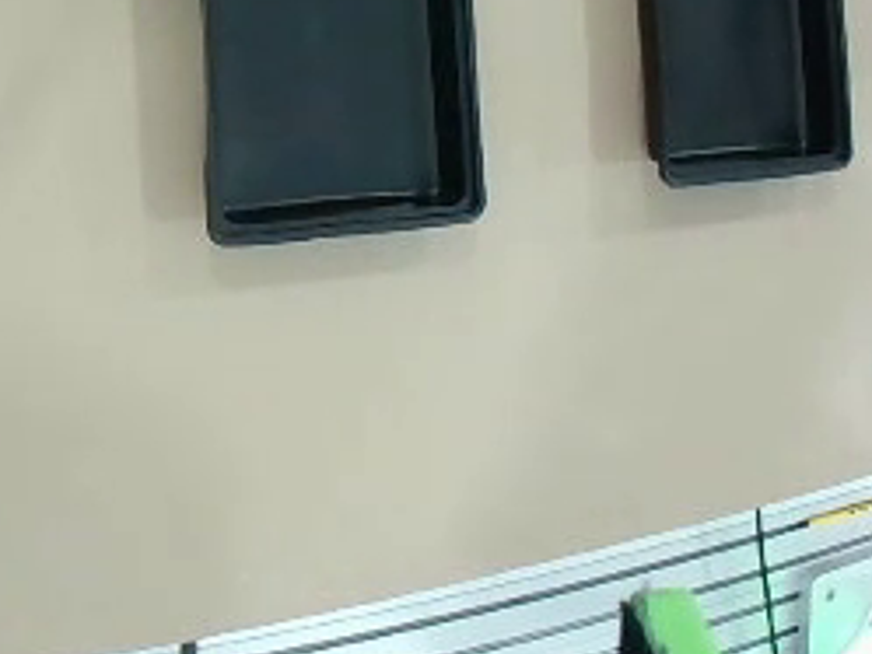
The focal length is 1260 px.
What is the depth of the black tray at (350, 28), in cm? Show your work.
Physical span ≈ 12.9 cm
Opposite edges: (204, 37), (470, 22)
Span in the image = √((470 - 204)² + (37 - 22)²) = 266 px
Distance = focal length · physical span / span in the image = 1260 · 12.9 / 266 = 61.1 cm
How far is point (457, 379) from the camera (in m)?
0.65
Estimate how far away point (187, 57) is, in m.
0.59
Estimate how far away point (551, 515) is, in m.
0.67
